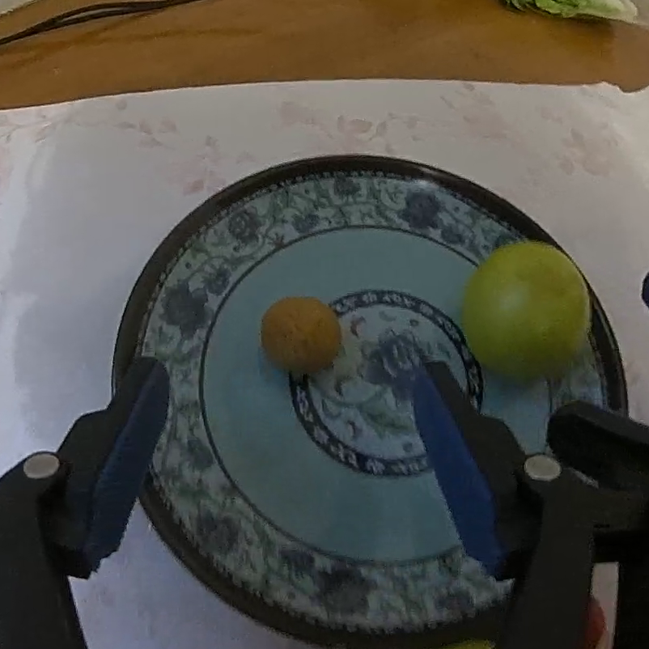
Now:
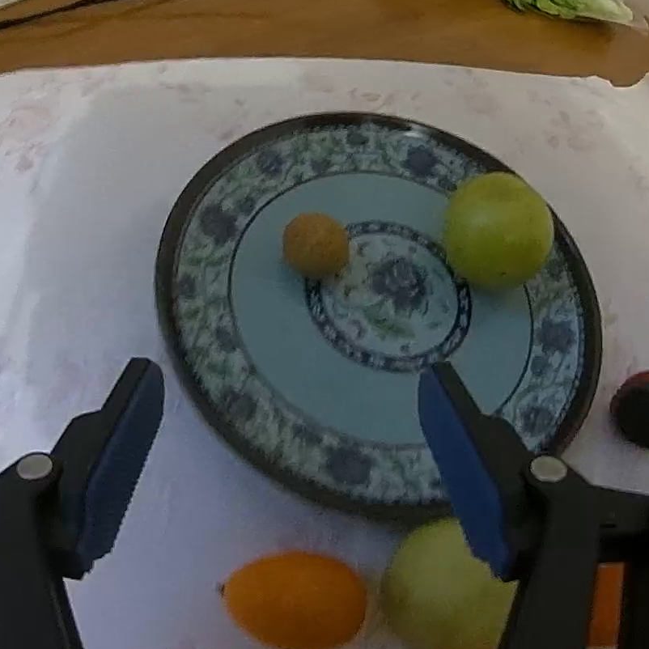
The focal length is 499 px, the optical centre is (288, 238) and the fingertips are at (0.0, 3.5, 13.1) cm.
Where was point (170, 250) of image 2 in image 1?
[130, 342]
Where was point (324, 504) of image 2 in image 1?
[317, 642]
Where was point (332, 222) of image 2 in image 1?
[321, 305]
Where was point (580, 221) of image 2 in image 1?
[597, 262]
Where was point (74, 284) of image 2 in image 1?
[29, 381]
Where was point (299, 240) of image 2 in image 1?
[282, 335]
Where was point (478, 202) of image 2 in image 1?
[505, 281]
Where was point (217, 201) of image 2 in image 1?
[183, 280]
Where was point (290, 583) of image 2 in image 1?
out of view
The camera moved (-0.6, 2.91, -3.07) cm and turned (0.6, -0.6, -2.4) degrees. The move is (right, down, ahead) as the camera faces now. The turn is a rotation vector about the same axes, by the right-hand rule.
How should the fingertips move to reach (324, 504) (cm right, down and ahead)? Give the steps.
Same point in image 1: (317, 642)
Lens distortion: too large to triangulate
Depth by eye ≈ 12.4 cm
Right of the camera ≈ 1.0 cm
Down from the camera ≈ 7.4 cm
Offset = (right, down, depth) − fingertips = (1.0, 7.4, 12.4) − (0.0, 3.5, 13.1) = (1.0, 3.9, -0.7) cm
Between the fingers? no
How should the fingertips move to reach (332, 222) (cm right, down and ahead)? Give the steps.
Same point in image 1: (321, 305)
Lens distortion: small
With the camera's turn undone = (321, 305) rotated by (-0.6, 0.6, 2.4) degrees = (323, 312)
Shift in y = 312 − 222 = 90 px
Pixels from centre = 312 − 238 = 74 px
Depth = (focal length × move down − pixels from centre × move ahead) ÷ shift = (499 × 2.91 − 74 × (-3.07)) ÷ 90 = (1452.09 − (-227.18)) ÷ 90 = 1679.27 ÷ 90 = 18.7 cm
Right of the camera = (x − centre x) × depth ÷ focal length = (332 − 288) × 18.7 ÷ 499 = 1.6 cm
Down from the camera = (y − centre y) × depth ÷ focal length = (222 − 238) × 18.7 ÷ 499 = -0.6 cm
Offset = (right, down, depth) − fingertips = (1.6, -0.6, 18.7) − (0.0, 3.5, 13.1) = (1.6, -4.1, 5.6) cm
Between the fingers? no
